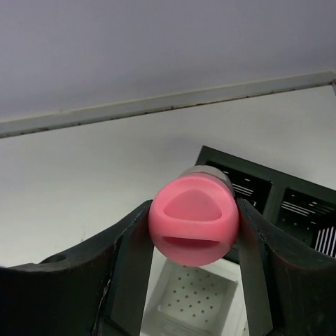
For the stubby pink marker at (194, 223), is its width over 8 centimeters? (yes/no)
Answer: No.
